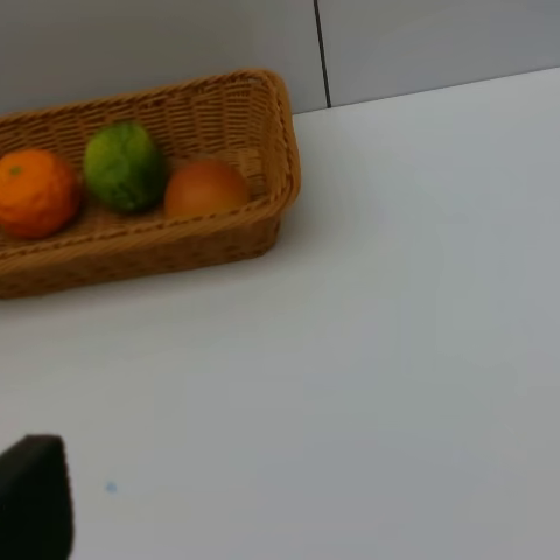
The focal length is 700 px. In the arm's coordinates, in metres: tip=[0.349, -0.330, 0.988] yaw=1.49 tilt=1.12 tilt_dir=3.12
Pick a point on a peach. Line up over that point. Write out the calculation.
Peach: at (204, 190)
Spot straight below the gripper: below the image
Error right in the image ≈ -0.104 m
Error up in the image ≈ 0.348 m
Image right, in the arm's axes = (cos(yaw), sin(yaw)) = (cos(1.49), sin(1.49)) = (0.081, 0.997)
Image up, in the arm's axes = (-sin(yaw), cos(yaw)) = (-0.997, 0.081)
Move = error right × image right + error up × image up = -0.104 × (0.081, 0.997) + 0.348 × (-0.997, 0.081) = (-0.355, -0.075) m
New position = tip + move = (0.349, -0.330) + (-0.355, -0.075) = (-0.006, -0.405) m
Distance to move = √((-0.355)² + (-0.075)²) = 0.363 m
Lined up before the move (within 0.02 m)? 0.363 ≥ 0.02, so no
